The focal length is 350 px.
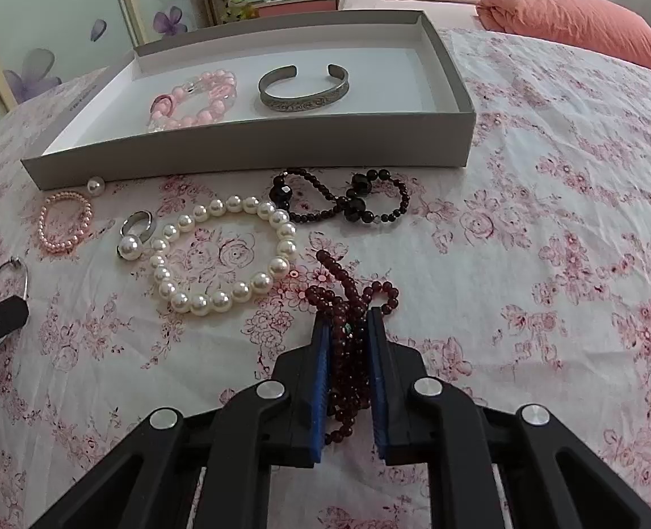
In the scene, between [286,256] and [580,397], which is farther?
[286,256]

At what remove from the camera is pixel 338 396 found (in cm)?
11.1

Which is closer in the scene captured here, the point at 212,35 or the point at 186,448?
the point at 186,448

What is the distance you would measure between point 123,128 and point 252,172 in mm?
160

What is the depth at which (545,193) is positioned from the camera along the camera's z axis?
0.158 m

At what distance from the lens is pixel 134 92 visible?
0.963 feet

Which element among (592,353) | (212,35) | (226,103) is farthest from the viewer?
(212,35)

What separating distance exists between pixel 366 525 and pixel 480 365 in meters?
0.070

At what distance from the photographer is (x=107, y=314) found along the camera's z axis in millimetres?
147

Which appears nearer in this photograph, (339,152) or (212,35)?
(339,152)

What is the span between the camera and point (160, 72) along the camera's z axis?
0.313 m

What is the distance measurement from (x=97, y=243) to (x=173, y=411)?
0.494ft

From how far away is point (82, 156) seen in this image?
0.184 m

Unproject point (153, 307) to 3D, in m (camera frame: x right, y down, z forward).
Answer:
(-0.079, 0.021, 0.147)

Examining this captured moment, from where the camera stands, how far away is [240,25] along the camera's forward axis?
0.292 meters

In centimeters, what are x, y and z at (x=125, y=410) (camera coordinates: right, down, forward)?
(-8.4, 6.2, 11.9)

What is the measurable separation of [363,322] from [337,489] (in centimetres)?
6.0

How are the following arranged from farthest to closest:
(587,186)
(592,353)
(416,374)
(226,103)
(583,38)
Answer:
(583,38) → (226,103) → (587,186) → (592,353) → (416,374)

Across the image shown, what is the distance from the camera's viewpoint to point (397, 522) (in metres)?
0.089

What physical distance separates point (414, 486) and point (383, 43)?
337mm

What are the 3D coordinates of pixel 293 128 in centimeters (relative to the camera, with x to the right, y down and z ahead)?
(-1.6, -6.6, 16.2)

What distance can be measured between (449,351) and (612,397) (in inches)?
2.90

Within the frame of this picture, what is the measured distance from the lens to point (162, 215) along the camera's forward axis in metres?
0.180
